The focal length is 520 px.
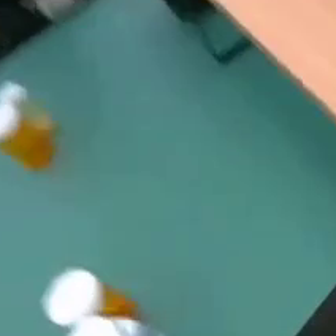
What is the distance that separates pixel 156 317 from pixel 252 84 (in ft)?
0.826

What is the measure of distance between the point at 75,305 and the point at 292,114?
0.848ft

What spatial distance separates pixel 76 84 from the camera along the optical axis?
64.8 cm

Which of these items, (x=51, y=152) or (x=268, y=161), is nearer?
(x=268, y=161)

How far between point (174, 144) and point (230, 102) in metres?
0.072

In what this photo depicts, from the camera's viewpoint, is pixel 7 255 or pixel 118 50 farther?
pixel 118 50

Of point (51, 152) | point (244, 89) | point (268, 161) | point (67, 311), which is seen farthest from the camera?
point (51, 152)

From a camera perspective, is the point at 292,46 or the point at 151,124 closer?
the point at 292,46

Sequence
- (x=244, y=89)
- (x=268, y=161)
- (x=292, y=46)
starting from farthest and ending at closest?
1. (x=244, y=89)
2. (x=268, y=161)
3. (x=292, y=46)

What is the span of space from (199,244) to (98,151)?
173 mm

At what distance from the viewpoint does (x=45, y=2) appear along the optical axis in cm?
71.5

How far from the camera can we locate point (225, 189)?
48.4 cm

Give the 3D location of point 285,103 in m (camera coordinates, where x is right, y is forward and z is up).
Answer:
(0.117, 0.504, 0.065)

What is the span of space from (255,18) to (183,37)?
25.9 cm

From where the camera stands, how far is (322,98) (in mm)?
304

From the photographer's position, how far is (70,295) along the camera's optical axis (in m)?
0.414

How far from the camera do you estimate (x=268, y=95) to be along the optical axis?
518mm

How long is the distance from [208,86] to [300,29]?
8.80 inches

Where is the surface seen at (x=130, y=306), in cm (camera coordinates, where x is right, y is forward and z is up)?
(-3.0, 44.8, -11.8)

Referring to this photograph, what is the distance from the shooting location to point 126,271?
1.597 feet

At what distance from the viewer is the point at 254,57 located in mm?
553

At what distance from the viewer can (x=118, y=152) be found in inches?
22.34

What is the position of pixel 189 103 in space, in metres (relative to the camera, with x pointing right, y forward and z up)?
(0.025, 0.560, 0.067)
